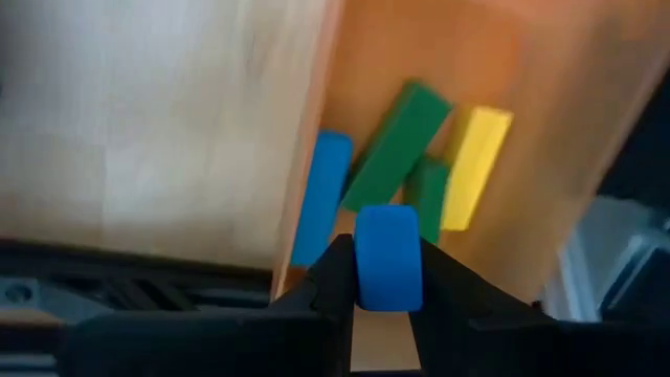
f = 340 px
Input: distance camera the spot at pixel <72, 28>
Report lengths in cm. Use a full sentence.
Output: The scene depth at the spot at pixel <72, 28> is 12.2 cm.
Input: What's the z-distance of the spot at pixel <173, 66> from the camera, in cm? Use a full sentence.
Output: Judging by eye, the spot at pixel <173, 66> is 13.4 cm from the camera.
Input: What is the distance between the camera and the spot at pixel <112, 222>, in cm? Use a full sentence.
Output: The spot at pixel <112, 222> lies at roughly 15.4 cm from the camera.
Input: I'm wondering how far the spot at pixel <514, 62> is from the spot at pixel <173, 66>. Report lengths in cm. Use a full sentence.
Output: The spot at pixel <173, 66> and the spot at pixel <514, 62> sit about 16.0 cm from each other.
